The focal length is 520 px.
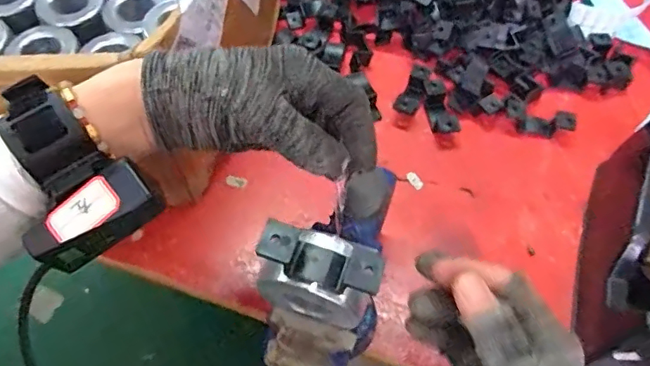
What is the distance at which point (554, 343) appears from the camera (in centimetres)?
26.9

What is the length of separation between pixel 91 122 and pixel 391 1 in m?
0.38

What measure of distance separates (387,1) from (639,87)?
0.905 feet

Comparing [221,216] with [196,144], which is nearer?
[196,144]

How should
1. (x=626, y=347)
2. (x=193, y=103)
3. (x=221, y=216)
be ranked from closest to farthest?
(x=193, y=103) < (x=626, y=347) < (x=221, y=216)

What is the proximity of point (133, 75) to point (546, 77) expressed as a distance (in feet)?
1.36

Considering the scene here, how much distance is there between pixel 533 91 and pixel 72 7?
0.46 metres

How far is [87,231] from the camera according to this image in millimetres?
271

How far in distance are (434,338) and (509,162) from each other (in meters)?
0.23

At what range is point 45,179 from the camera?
0.918 feet

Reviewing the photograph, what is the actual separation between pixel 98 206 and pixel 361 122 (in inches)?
5.94

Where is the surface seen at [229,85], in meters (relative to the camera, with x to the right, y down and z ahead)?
(-0.050, -0.051, 0.274)

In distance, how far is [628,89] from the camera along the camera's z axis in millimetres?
535

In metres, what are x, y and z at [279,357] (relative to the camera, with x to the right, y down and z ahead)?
(-0.027, 0.104, 0.308)

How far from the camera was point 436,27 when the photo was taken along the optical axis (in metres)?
0.55

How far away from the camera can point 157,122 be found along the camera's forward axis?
0.29m

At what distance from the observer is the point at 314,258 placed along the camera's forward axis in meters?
0.28

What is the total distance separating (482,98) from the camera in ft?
1.68

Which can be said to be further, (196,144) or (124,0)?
(124,0)

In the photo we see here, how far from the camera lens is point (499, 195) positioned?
47.3 centimetres

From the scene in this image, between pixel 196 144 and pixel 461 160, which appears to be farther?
pixel 461 160

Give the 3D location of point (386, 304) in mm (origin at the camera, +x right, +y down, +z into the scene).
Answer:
(50, 99, 422)

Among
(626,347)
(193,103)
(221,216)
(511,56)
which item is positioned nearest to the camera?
(193,103)
